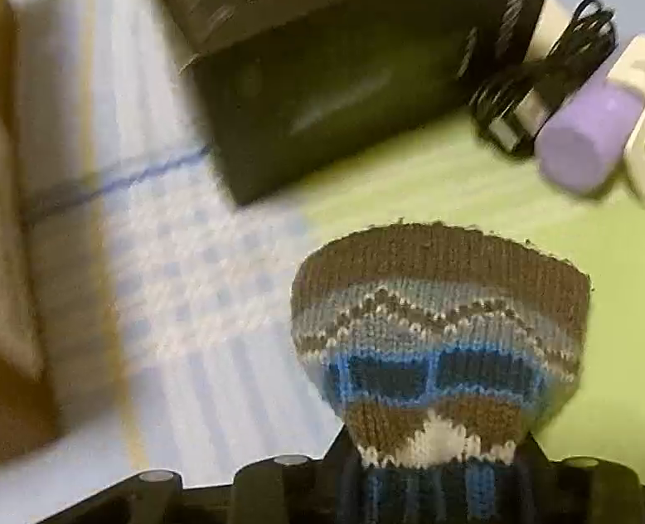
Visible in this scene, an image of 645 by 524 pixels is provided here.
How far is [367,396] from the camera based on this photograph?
0.406ft

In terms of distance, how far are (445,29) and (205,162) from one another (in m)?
0.10

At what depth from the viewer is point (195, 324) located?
0.646 feet

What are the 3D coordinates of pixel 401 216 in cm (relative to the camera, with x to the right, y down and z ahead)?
(2.7, -1.6, 21.1)

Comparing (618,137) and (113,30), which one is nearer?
(618,137)

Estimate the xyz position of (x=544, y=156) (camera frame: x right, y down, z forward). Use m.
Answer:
(0.077, -0.038, 0.206)

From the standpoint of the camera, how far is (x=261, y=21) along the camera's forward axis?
15.5cm

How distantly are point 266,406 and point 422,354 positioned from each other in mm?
71

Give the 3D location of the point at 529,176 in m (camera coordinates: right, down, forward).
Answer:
(0.075, -0.032, 0.215)

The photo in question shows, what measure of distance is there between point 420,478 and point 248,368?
0.279ft

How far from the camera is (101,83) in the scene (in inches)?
10.21

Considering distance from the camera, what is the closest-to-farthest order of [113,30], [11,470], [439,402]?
1. [439,402]
2. [11,470]
3. [113,30]

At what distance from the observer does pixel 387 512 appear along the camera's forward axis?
11.2 centimetres

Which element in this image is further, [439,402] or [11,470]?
[11,470]

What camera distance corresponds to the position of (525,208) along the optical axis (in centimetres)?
20.9

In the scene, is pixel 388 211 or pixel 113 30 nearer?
pixel 388 211

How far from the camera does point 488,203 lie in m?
0.21

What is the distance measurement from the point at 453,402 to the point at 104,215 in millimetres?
157

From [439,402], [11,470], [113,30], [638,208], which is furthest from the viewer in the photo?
[113,30]

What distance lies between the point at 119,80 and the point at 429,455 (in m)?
0.22

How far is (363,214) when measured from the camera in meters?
0.21

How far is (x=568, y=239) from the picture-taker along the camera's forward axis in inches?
7.91

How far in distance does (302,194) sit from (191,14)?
0.08 meters
